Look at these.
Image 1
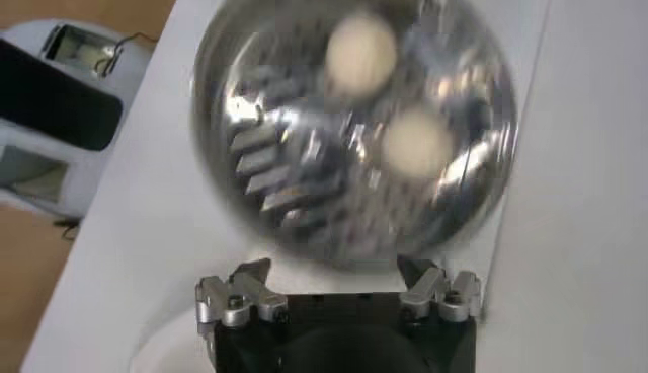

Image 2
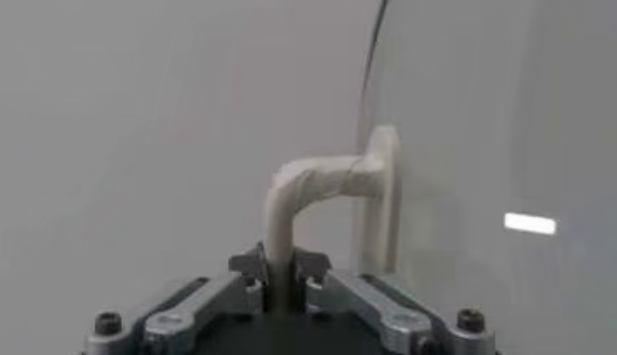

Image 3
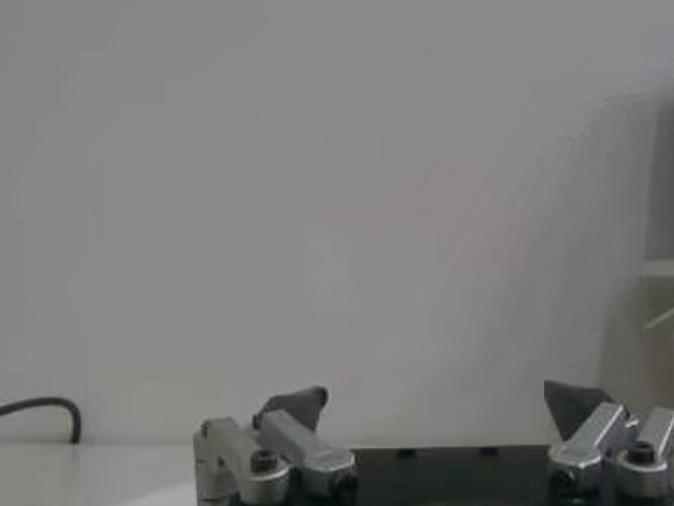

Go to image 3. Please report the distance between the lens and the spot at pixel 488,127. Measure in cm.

Roughly 61.6 centimetres from the viewpoint.

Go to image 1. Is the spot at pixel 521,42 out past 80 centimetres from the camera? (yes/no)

no

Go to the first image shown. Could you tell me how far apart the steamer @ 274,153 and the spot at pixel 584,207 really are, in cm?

Approximately 53.3 centimetres.

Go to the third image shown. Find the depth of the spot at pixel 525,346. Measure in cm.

61.8 centimetres or so.

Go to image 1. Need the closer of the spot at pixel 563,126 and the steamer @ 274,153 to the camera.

The steamer @ 274,153.

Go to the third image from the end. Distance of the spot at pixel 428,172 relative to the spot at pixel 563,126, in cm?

~39.1 centimetres

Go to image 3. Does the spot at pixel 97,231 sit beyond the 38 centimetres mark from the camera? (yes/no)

yes

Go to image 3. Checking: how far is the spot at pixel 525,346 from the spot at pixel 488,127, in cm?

~24.5 centimetres

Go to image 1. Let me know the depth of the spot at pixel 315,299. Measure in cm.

Roughly 16.8 centimetres from the viewpoint.

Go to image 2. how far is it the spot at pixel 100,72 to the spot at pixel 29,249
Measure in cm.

Straight line: 18.7 centimetres.

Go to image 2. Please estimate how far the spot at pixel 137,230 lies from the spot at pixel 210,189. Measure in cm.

I get 8.1 centimetres.

